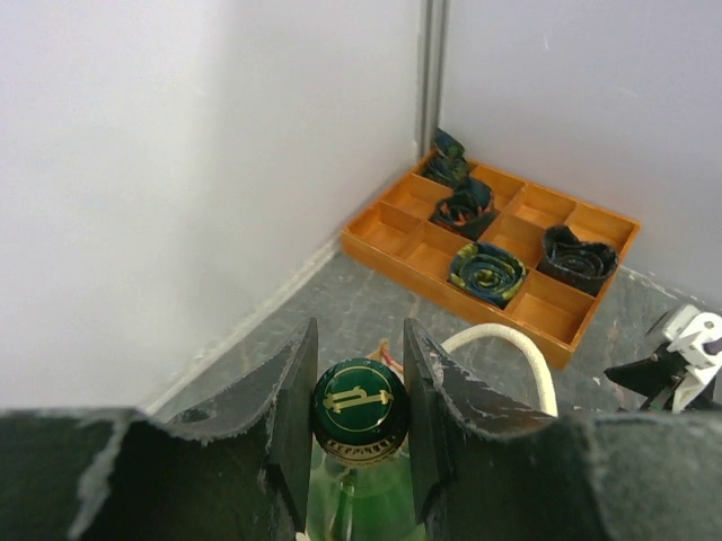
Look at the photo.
Measured point to point, the green-and-gold cap near (359, 408) and the point at (129, 159) are 14 inches apart.
Out of the green-and-gold cap near (359, 408) and the point at (661, 517), closest to the camera is the point at (661, 517).
The point at (495, 108) and the point at (545, 281) are 11 inches apart.
